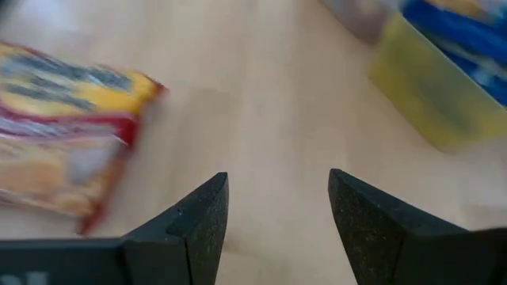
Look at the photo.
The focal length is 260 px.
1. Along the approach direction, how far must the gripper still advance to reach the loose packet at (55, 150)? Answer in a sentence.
The fingertips would draw level with the loose packet after a forward move of 41 mm.
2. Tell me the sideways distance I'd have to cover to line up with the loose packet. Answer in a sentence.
Measured sideways from the fingers, the position of the loose packet is 126 mm left.
